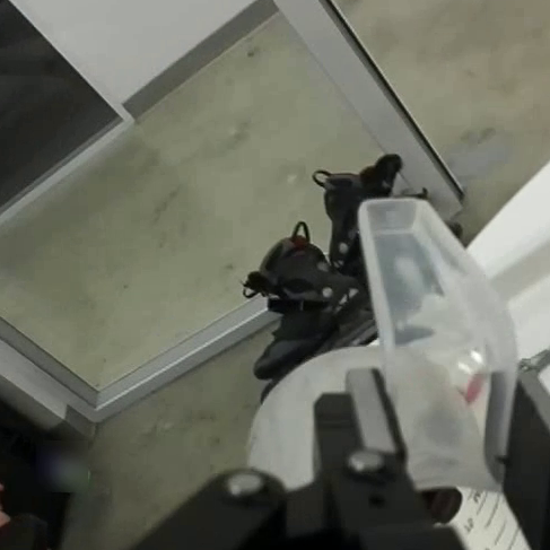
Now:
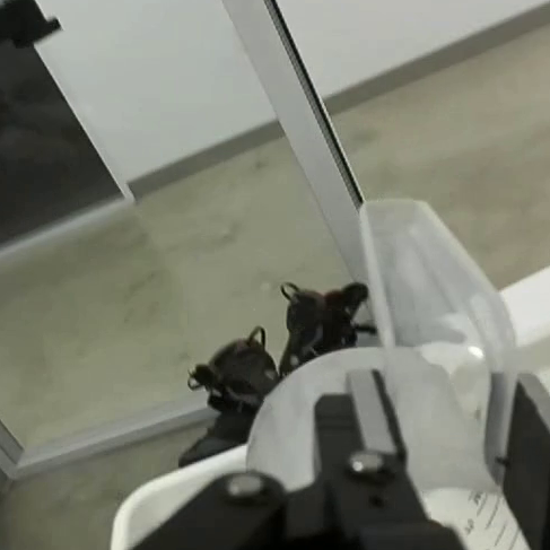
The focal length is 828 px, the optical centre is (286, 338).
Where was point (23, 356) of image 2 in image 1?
[70, 302]
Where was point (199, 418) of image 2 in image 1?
[262, 324]
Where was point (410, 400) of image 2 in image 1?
moved
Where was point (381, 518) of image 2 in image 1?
on the gripper
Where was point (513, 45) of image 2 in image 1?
out of view
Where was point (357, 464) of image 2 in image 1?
on the gripper
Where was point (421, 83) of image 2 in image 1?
out of view
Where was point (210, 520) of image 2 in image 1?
on the gripper
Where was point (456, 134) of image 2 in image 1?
out of view
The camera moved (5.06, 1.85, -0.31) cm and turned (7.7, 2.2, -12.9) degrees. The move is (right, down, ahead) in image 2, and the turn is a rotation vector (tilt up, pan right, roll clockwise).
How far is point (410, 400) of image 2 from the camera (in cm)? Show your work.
Same point in image 1: it moved, so can't triangulate
Depth ≈ 16.9 cm
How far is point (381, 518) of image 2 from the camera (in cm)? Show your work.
Same point in image 1: it moves with the camera, so can't triangulate
Depth ≈ 11.5 cm
